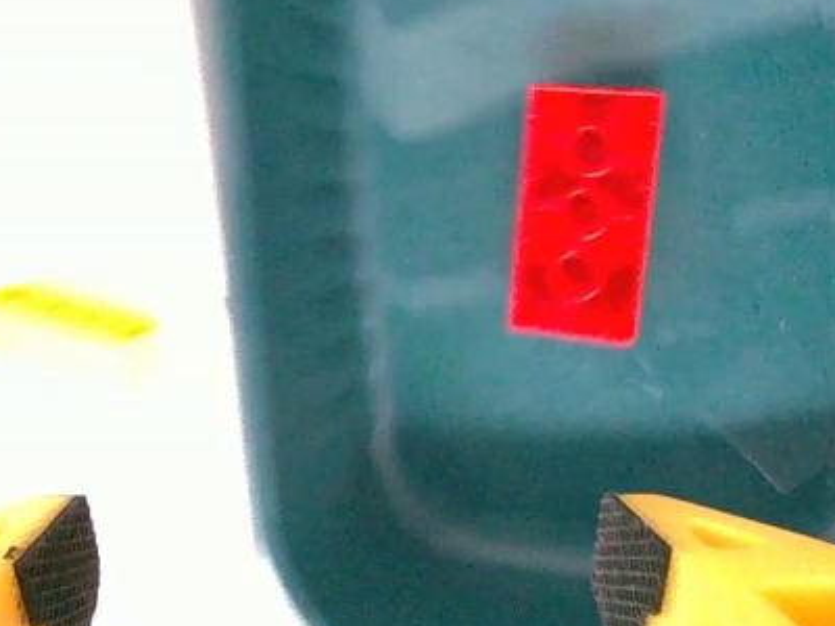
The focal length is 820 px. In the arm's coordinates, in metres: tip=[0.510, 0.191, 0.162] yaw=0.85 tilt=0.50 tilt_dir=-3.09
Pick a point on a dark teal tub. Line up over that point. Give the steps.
Dark teal tub: at (303, 136)
Spot straight below the gripper: (526, 308)
Gap right in the image ≈ -0.062 m
Gap up in the image ≈ 0.046 m
Image right, in the arm's axes = (cos(yaw), sin(yaw)) = (cos(0.85), sin(0.85)) = (0.660, 0.751)
Image up, in the arm's axes = (-sin(yaw), cos(yaw)) = (-0.751, 0.660)
Move = gap right · image right + gap up · image up = -0.062 · (0.660, 0.751) + 0.046 · (-0.751, 0.660) = (-0.075, -0.016) m
Target = tip + move = (0.510, 0.191) + (-0.075, -0.016) = (0.435, 0.175) m
Distance to move = √((-0.075)² + (-0.016)²) = 0.077 m
Lined up already (within 0.02 m)? 0.077 ≥ 0.02, so no
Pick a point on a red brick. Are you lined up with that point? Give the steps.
Red brick: at (585, 215)
Spot straight below the gripper: (526, 308)
Gap right in the image ≈ 0.014 m
Gap up in the image ≈ 0.025 m
Image right, in the arm's axes = (cos(yaw), sin(yaw)) = (cos(0.85), sin(0.85)) = (0.660, 0.751)
Image up, in the arm's axes = (-sin(yaw), cos(yaw)) = (-0.751, 0.660)
Move = gap right · image right + gap up · image up = 0.014 · (0.660, 0.751) + 0.025 · (-0.751, 0.660) = (-0.010, 0.027) m
Target = tip + move = (0.510, 0.191) + (-0.010, 0.027) = (0.500, 0.218) m
Distance to move = √((-0.010)² + 0.027²) = 0.029 m
Lined up (within 0.02 m)? 0.029 ≥ 0.02, so no
